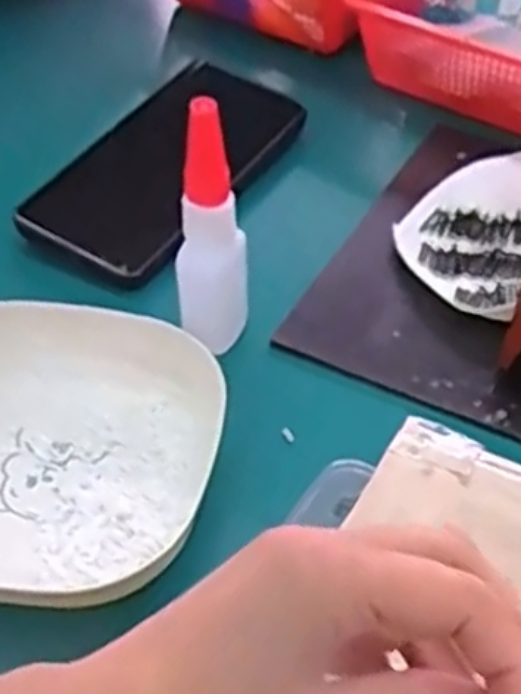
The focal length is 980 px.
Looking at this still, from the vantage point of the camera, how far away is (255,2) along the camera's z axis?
2.052 feet

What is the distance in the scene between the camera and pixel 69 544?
0.384 meters

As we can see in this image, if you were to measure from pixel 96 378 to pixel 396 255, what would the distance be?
164mm

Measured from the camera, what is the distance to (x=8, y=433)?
0.418 m

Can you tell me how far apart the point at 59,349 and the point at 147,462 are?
0.063m

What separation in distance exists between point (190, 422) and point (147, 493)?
0.034 m

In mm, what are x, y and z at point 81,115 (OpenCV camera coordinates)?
(-132, -166, 776)

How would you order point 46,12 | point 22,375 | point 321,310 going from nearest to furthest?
point 22,375 < point 321,310 < point 46,12

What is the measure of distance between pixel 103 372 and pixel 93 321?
22mm

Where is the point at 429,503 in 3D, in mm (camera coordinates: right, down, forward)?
(65, 60, 370)

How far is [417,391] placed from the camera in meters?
0.443

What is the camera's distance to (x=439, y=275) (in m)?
0.487

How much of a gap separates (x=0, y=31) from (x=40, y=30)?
0.028m

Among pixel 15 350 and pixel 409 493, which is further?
pixel 15 350

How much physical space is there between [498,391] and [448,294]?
6.0 cm

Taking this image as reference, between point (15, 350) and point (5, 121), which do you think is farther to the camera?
point (5, 121)

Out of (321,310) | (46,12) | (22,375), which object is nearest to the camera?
(22,375)

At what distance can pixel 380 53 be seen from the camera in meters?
0.587

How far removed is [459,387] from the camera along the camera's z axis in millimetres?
441

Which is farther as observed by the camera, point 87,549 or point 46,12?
point 46,12

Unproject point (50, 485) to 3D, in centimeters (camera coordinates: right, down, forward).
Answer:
(-8.7, 5.8, 40.7)

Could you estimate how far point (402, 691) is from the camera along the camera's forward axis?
250 millimetres

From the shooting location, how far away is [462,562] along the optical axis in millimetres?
261
